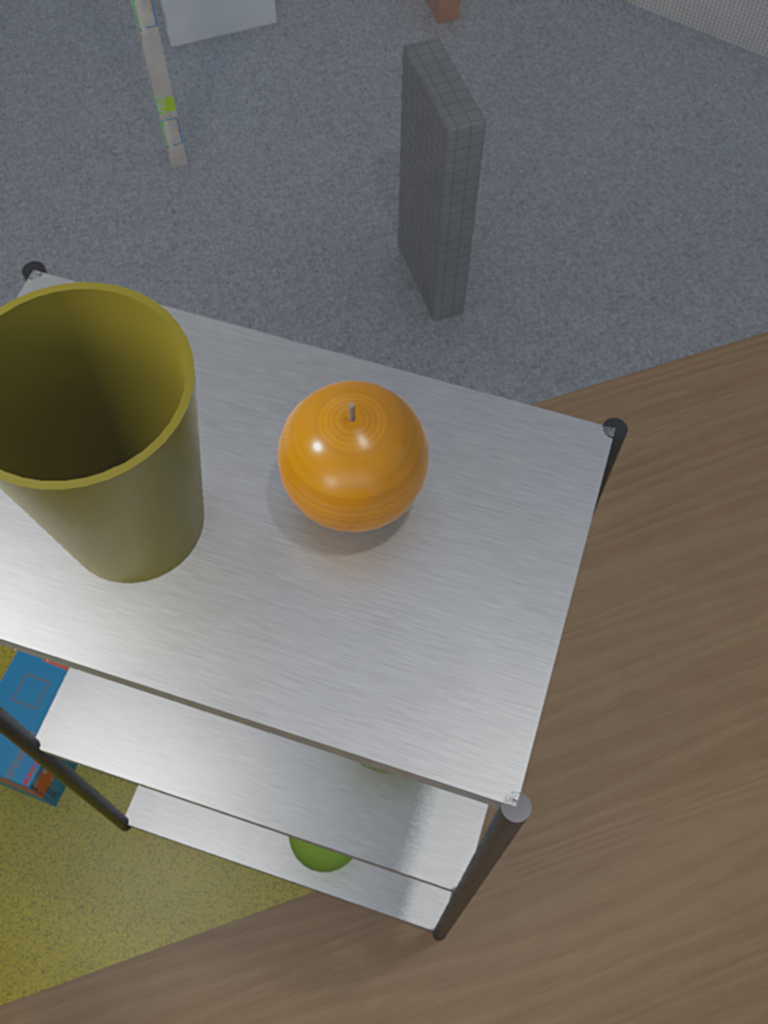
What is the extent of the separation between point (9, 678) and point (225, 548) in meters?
0.533

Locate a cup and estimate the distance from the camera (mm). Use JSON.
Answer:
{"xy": [96, 416], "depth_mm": 419}

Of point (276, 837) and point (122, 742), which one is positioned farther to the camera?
point (276, 837)

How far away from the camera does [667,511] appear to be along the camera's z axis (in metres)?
1.051

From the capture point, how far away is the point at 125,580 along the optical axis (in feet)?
1.387

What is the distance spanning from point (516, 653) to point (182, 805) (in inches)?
22.71

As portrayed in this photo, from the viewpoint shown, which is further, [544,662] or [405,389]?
[405,389]

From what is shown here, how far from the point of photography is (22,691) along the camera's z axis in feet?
2.886

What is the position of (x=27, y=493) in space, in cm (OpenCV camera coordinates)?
(-11.5, -0.6, 33.3)

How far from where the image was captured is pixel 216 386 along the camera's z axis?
47.1cm

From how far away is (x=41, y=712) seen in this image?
0.872 m

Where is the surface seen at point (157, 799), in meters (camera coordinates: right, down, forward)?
(-0.199, 0.252, 0.906)

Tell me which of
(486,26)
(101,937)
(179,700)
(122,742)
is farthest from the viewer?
(486,26)

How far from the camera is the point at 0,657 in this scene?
3.203 ft

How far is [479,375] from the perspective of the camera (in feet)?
7.350

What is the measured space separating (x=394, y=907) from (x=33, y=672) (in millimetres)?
367

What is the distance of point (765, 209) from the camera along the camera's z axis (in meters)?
2.461

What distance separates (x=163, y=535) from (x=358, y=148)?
2.333 m
